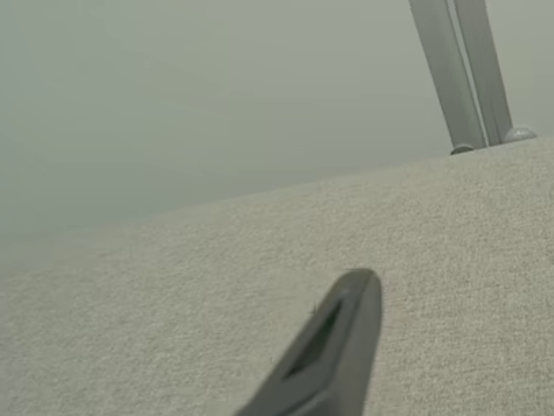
Depth reading at the spot at pixel (483, 345)? No need to be exact.
About 0.27 meters
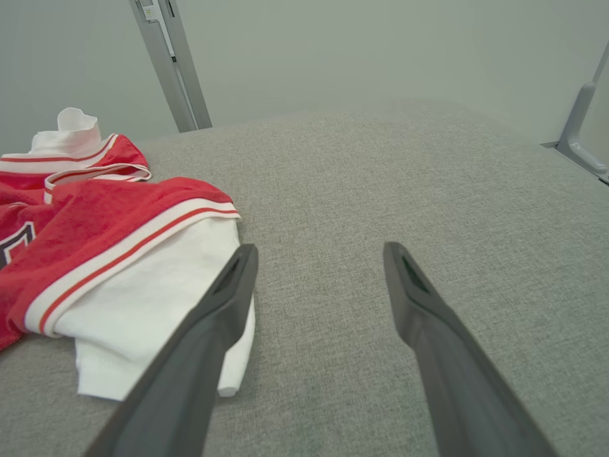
Depth reading at the jersey near (114, 228)? No need to be exact.
About 0.19 meters
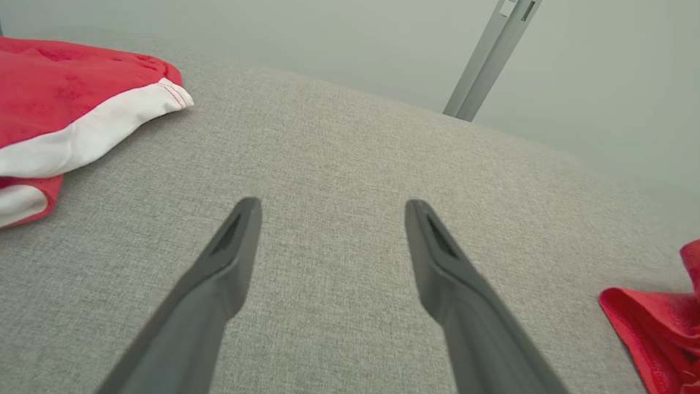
Depth reading at the garment near (691, 350)? No need to be exact.
About 0.23 meters
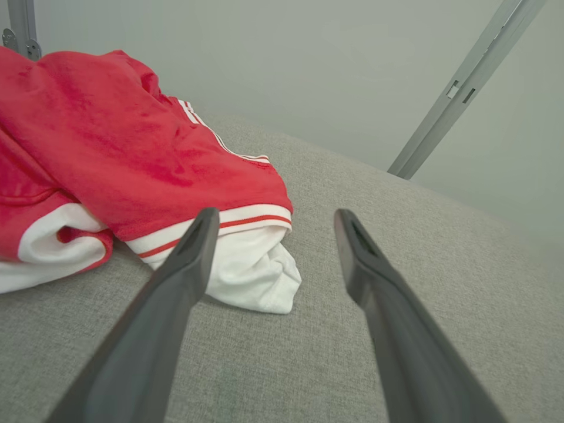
Depth reading at the spot at pixel (390, 215)? No need to be exact.
About 0.34 meters
